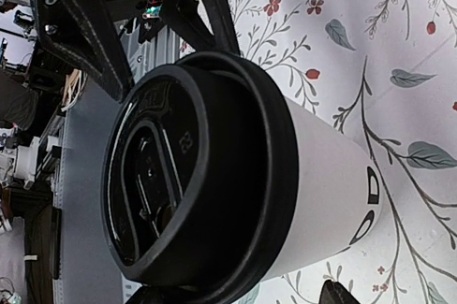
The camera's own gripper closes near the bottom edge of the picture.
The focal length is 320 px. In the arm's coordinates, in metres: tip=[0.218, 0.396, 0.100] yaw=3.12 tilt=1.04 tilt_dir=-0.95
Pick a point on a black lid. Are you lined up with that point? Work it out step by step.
Black lid: pixel (201, 181)
Where the gripper would land, going straight down: (239, 300)
Offset right in the picture ≈ 0.019 m, ignoring height (the point only appears left of the landing spot because of the viewpoint)
Offset up in the picture ≈ 0.033 m
Picture right, in the arm's axes = (cos(yaw), sin(yaw)) = (cos(3.12), sin(3.12)) = (-1.000, 0.022)
Picture up, in the arm's axes = (-sin(yaw), cos(yaw)) = (-0.022, -1.000)
Move = offset right · picture right + offset up · picture up = 0.019 · (-1.000, 0.022) + 0.033 · (-0.022, -1.000) = (-0.020, -0.033) m
Goal = tip + move = (0.218, 0.396) + (-0.020, -0.033) = (0.198, 0.363) m
Length of the move = √((-0.020)² + (-0.033)²) = 0.039 m
Lined up (within 0.02 m)? 0.039 ≥ 0.02, so no
